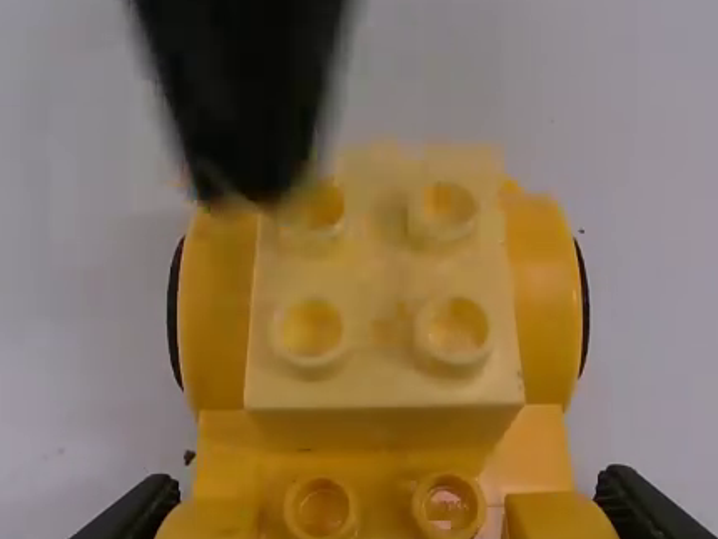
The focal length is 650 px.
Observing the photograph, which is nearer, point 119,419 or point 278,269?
point 278,269

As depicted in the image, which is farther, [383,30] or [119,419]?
[383,30]

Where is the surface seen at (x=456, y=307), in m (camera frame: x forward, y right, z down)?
(0.075, 0.011, 0.004)

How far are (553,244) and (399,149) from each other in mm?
25

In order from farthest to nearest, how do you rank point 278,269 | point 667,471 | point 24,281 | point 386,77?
point 386,77
point 24,281
point 667,471
point 278,269

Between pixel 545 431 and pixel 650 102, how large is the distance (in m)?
0.092

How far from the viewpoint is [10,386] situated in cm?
11.7

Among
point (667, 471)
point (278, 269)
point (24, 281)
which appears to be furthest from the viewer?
point (24, 281)

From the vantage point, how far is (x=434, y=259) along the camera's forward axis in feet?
0.260

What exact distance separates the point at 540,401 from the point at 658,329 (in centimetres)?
4.2

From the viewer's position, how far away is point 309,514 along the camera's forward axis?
0.270 feet

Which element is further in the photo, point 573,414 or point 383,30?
point 383,30

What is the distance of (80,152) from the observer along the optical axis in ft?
0.466

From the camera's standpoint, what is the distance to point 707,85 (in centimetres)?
14.7

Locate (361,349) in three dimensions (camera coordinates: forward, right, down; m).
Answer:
(0.075, 0.000, 0.009)

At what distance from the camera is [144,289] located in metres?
0.125

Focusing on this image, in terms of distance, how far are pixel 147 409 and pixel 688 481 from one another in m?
0.092

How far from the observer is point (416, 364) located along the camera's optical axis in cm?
7.4

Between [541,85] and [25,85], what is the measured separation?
4.68 inches

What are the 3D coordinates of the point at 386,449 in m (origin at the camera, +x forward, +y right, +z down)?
(0.086, 0.004, 0.024)

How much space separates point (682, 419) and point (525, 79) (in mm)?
82

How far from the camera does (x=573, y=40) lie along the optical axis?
0.156 m

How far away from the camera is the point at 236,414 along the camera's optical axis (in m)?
0.091
